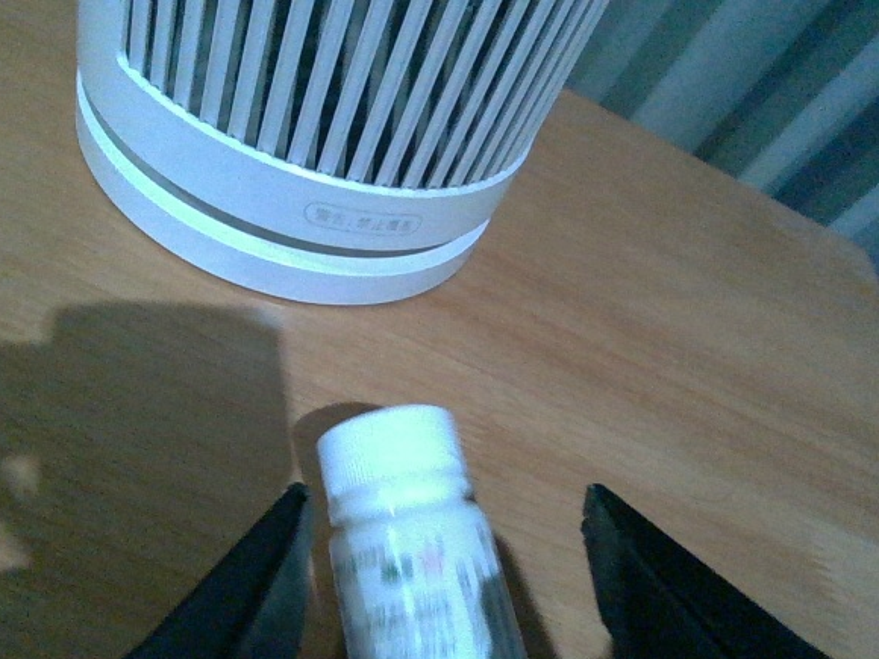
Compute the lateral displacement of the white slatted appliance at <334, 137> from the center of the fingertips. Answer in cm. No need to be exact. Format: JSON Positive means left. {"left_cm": 2}
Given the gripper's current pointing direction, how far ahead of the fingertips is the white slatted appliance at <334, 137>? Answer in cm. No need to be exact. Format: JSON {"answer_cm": 9}
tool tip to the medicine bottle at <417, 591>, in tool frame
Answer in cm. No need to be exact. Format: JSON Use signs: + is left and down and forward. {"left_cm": 0, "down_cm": 2, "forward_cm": 0}
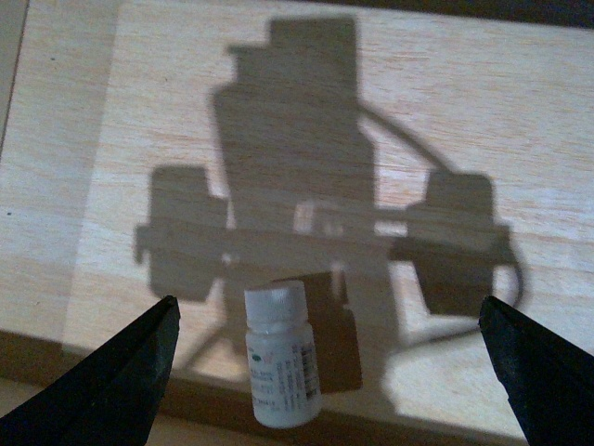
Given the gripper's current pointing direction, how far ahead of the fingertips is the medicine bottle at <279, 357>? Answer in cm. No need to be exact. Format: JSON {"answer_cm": 3}
